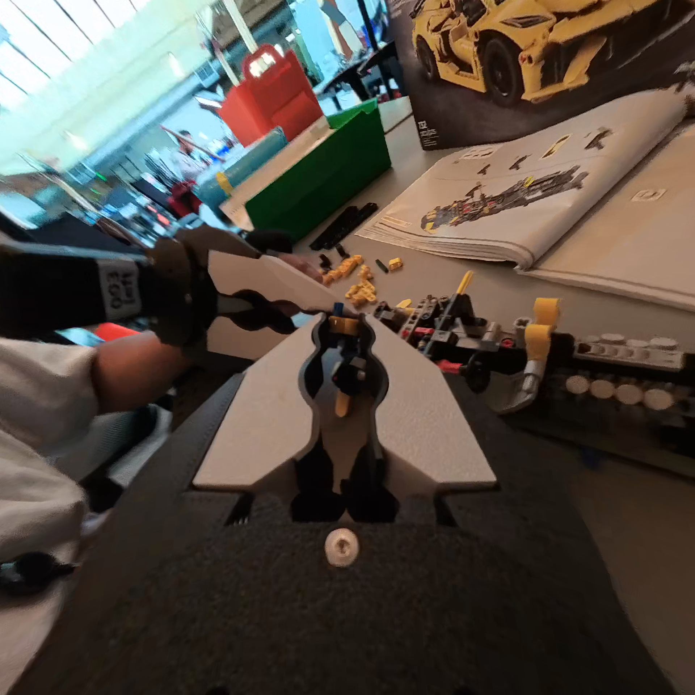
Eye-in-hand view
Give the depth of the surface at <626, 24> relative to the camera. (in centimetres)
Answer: Approx. 24.2 cm.
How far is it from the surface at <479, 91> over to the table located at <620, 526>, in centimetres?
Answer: Approx. 47.1 cm.
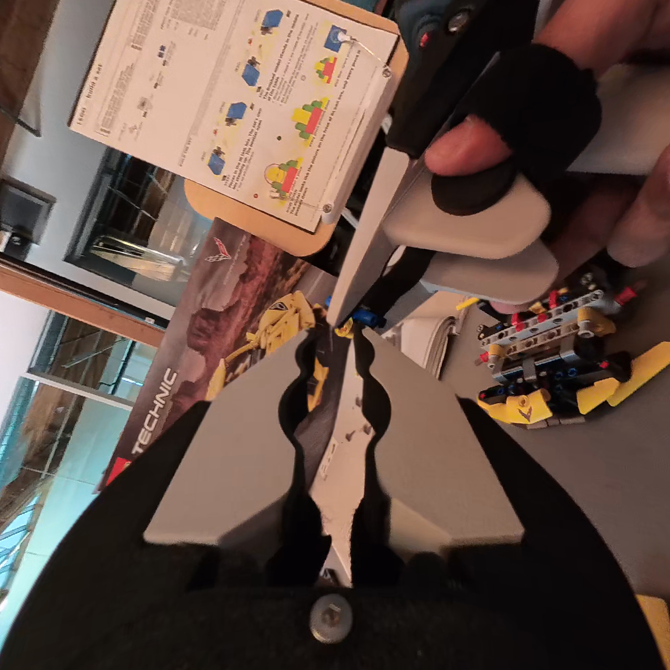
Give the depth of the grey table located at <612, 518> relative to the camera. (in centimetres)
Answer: Approx. 16.7 cm.
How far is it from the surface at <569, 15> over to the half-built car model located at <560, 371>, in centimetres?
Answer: Approx. 15.8 cm.
